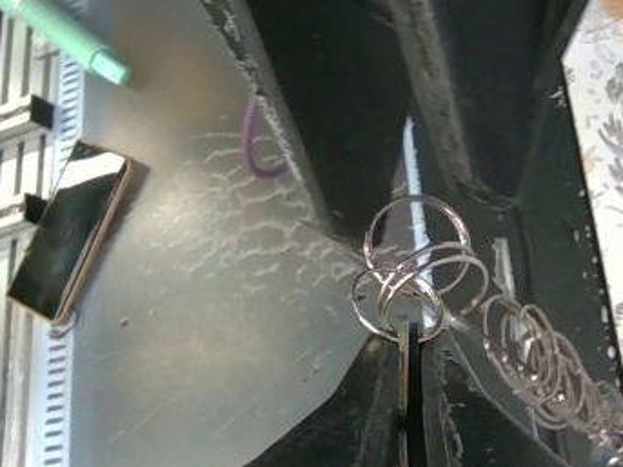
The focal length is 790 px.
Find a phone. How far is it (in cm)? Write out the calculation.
Pixel: (95, 177)
Edge pixels: (34, 313), (107, 151)
Span in the image = √((107 − 34)² + (313 − 151)²) = 178 px
True span ≈ 16.1 cm
Depth = focal length × true span ÷ span in the image = 790 × 16.1 ÷ 178 = 71.5 cm
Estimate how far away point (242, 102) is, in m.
0.69
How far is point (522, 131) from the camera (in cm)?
14.4
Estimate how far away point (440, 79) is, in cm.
13.3
